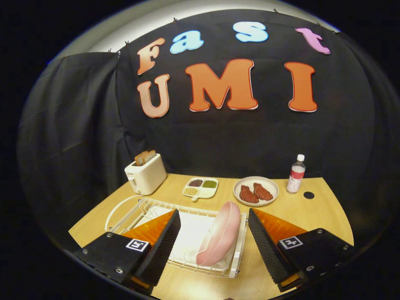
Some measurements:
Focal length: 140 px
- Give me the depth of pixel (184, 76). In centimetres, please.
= 62.2
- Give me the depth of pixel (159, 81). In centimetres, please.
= 69.0
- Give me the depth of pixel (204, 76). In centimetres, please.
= 58.7
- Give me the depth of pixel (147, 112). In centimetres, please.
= 81.2
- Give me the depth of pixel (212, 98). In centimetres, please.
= 61.6
